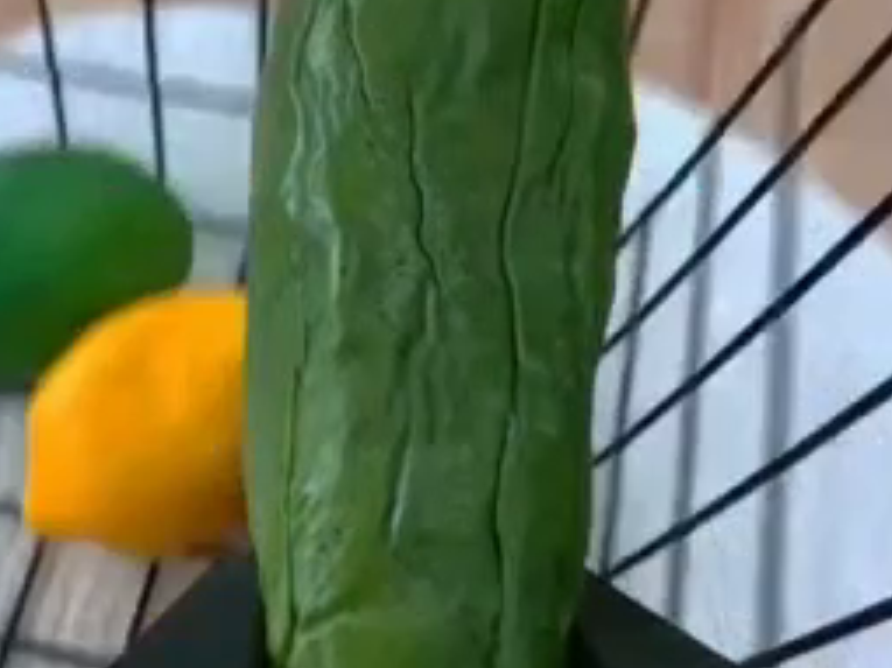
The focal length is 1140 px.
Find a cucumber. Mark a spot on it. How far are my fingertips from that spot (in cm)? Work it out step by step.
Where the fingertips would meet: at (417, 611), depth ≈ 11.0 cm
Cucumber: at (435, 330), depth ≈ 8.4 cm
Forward = object depth - fingertip depth = 8.4 - 11.0 = -2.6 cm
Right of the fingertips ≈ -0.1 cm
Down from the fingertips ≈ -2.5 cm
Total distance = √(forward² + right² + down²) = √((-2.6)² + (-0.1)² + (-2.5)²) = 3.6 cm
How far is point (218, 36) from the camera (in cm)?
31.9
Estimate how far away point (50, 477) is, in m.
0.213
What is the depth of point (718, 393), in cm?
26.7
